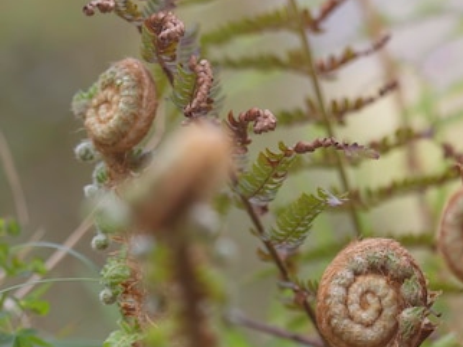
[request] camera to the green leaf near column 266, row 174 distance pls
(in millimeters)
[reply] 415 mm
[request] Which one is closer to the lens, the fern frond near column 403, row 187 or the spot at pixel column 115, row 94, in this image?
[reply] the spot at pixel column 115, row 94
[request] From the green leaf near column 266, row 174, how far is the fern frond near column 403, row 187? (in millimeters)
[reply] 176 mm
